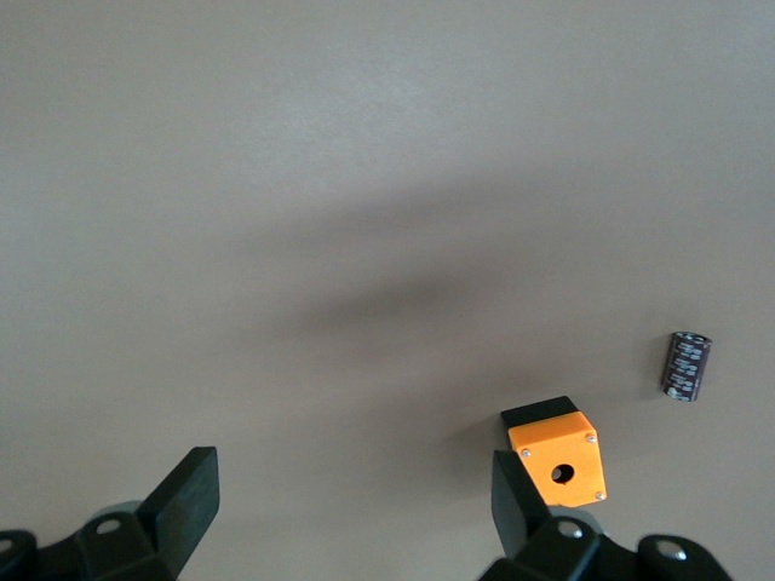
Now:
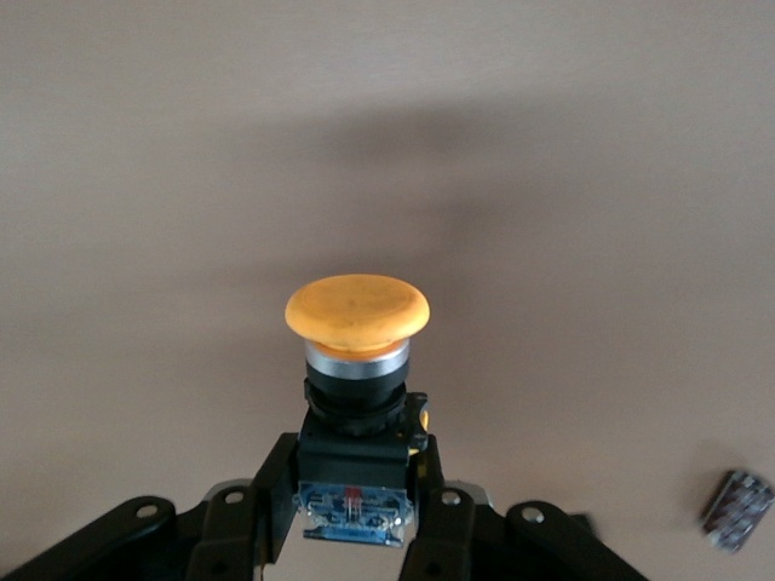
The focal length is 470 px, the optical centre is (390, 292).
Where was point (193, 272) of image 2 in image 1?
[209, 228]
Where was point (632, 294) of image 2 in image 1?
[554, 189]
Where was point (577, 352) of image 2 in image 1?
[522, 245]
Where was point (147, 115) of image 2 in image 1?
[163, 108]
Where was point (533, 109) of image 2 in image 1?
[445, 57]
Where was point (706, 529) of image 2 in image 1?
[667, 386]
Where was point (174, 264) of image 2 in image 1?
[194, 224]
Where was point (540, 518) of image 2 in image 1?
on the gripper
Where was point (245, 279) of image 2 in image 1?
[251, 226]
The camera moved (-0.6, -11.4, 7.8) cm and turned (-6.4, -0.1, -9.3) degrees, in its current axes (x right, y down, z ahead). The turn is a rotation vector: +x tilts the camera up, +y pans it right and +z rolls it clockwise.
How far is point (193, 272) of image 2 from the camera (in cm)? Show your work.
In image 1: (209, 228)
Lens distortion: small
With the camera's turn undone = (209, 228) rotated by (6.4, 0.1, 9.3) degrees = (223, 144)
Disparity in y = 144 - 272 = -128 px
Pixels from centre = 144 - 292 = -148 px
Depth = (focal length * move down - pixels from centre * move ahead) / disparity = (470 * (-11.4) - (-148) * 7.8) / (-128) = (-5358 - (-1154.4)) / (-128) = -4203.6 / (-128) = 32.8 cm
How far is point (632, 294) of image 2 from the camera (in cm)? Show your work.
In image 1: (554, 189)
Lens distortion: small
With the camera's turn undone = (554, 189) rotated by (6.4, 0.1, 9.3) degrees = (579, 162)
Disparity in y = 162 - 294 = -132 px
Pixels from centre = 162 - 292 = -130 px
Depth = (focal length * move down - pixels from centre * move ahead) / disparity = (470 * (-11.4) - (-130) * 7.8) / (-132) = (-5358 - (-1014)) / (-132) = -4344 / (-132) = 32.9 cm
